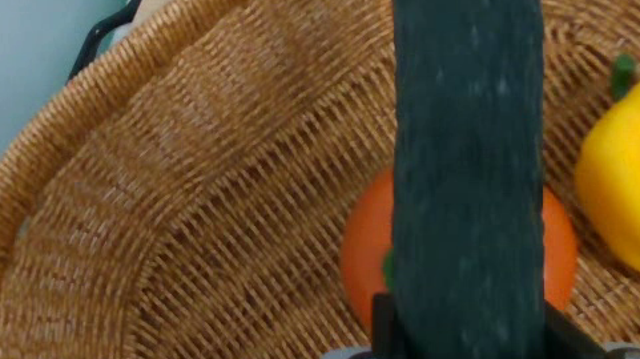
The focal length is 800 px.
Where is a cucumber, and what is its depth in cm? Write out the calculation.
Pixel: (467, 225)
Opposite edges: (395, 195), (540, 191)
Size in pixels = sqrt((540 - 395)^2 + (195 - 191)^2) = 145 px
Physical size: about 2.9 cm
Depth = focal length * physical size / size in pixels = 800 * 2.9 / 145 = 16.0 cm
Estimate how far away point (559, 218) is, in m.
0.298
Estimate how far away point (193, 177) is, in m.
0.356
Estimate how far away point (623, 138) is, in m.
0.288
